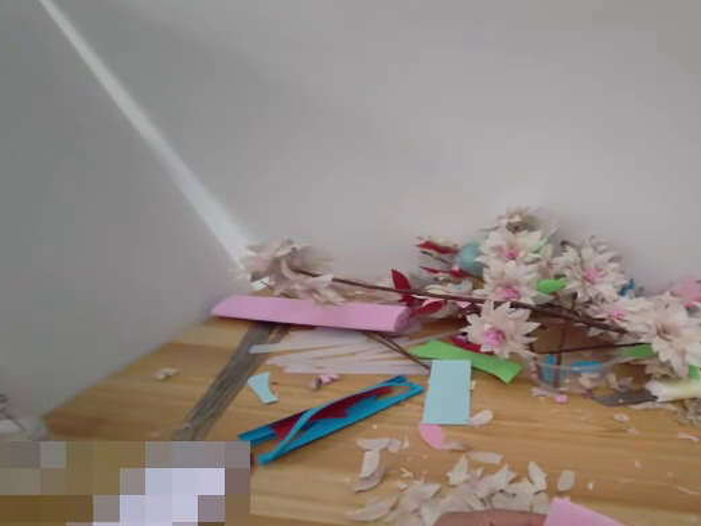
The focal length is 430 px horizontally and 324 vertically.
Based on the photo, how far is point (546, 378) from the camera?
357mm

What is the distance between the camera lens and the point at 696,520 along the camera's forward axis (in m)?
0.192

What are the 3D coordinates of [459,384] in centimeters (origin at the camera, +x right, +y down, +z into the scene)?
(9.8, 15.2, 38.5)

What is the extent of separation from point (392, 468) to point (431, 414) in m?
0.074

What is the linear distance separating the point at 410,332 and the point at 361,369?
93mm

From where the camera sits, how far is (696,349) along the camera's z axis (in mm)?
286

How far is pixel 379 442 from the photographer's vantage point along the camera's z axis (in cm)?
32.6

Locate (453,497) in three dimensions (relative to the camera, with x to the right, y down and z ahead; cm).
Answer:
(6.2, 21.2, 25.3)

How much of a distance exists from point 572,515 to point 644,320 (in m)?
0.234

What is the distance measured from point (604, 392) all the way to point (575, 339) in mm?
75

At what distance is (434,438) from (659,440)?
191 millimetres

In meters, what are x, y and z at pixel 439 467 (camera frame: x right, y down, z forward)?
(0.059, 0.204, 0.288)

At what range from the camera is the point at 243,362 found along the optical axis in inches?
19.19

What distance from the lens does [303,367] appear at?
457 millimetres

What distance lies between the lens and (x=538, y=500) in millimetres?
233

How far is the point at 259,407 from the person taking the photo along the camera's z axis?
406 mm

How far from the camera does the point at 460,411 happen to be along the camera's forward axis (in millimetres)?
349
